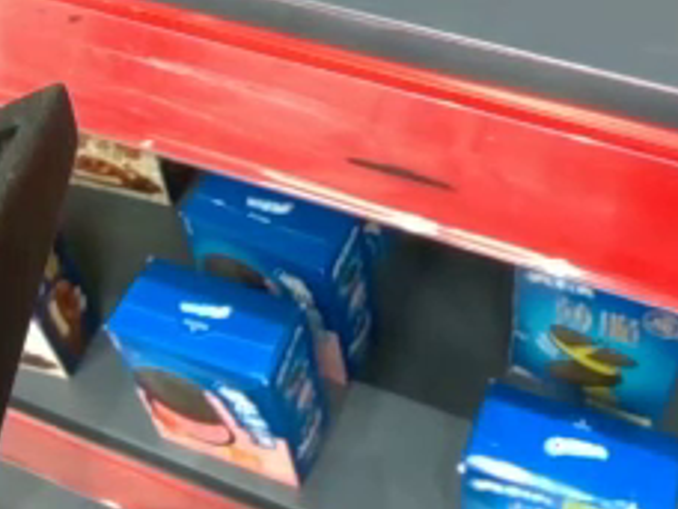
(1) Find the depth of pixel [396, 141]. Reply in plain English.
Solution: Somewhere near 22.9 cm.
(2) At what distance from the camera does pixel [471, 61] appear? Reply in plain English.
Solution: Roughly 21.8 cm from the viewpoint.
(3) Could you figure out which of pixel [465, 358] and pixel [667, 159] is farther away? Reply in plain English.
Solution: I'd go with pixel [465, 358].
(4) Tell me if pixel [661, 19] is nearer to the camera than 50 cm. Write 1 for yes and 0 for no.
Solution: 1
